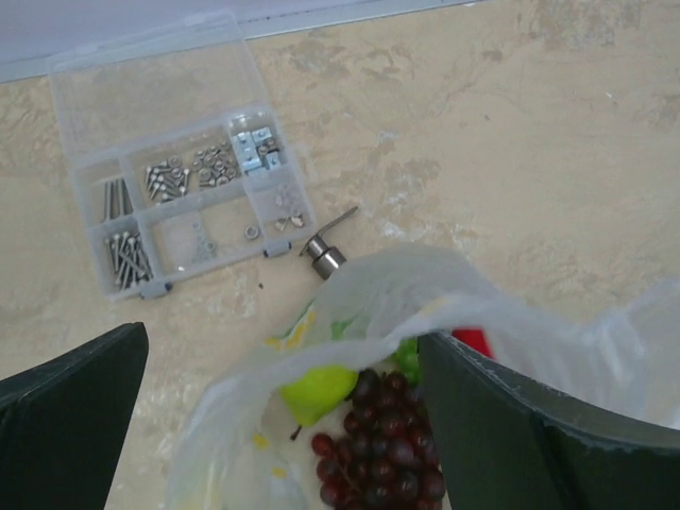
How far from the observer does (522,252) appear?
474 millimetres

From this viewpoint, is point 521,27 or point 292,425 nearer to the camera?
point 292,425

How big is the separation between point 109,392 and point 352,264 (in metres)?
0.32

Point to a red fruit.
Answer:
(475, 339)

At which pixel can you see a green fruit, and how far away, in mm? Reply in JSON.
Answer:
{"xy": [318, 388], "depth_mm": 348}

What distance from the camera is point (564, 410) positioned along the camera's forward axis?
0.281 feet

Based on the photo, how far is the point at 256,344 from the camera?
0.42 m

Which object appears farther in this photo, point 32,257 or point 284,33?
point 284,33

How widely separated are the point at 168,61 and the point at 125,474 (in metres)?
0.41

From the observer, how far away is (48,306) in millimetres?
402

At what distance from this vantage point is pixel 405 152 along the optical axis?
18.92 inches

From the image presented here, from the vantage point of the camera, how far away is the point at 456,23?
0.52 m

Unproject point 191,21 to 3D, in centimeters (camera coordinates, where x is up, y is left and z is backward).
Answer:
(25.0, 16.0, -47.8)

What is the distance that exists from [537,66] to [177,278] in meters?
0.45

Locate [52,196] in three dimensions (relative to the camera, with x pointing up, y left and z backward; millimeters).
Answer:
(58, 282, -424)

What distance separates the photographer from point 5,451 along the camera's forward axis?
0.07 metres

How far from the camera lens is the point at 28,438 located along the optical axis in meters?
0.08

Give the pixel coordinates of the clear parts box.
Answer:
(186, 181)

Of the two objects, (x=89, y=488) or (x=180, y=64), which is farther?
(x=180, y=64)

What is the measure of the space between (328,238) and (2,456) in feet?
1.27
